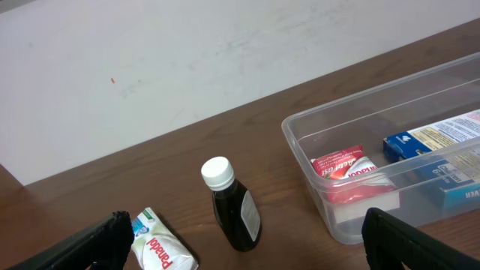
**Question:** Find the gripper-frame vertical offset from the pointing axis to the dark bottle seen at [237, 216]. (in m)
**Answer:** 0.115 m down

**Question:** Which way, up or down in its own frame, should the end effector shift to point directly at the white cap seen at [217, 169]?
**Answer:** down

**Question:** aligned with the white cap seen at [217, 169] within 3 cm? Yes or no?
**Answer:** no

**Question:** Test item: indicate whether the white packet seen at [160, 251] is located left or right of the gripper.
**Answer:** left

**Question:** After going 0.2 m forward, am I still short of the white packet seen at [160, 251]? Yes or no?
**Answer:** no

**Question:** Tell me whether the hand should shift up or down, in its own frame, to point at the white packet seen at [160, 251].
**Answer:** down

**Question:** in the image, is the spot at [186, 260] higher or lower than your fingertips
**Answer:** lower

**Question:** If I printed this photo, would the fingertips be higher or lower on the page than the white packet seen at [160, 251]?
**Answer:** higher

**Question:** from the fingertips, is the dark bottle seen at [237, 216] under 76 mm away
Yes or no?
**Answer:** no

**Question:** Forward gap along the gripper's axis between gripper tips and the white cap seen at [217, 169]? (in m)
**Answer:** ~0.128 m

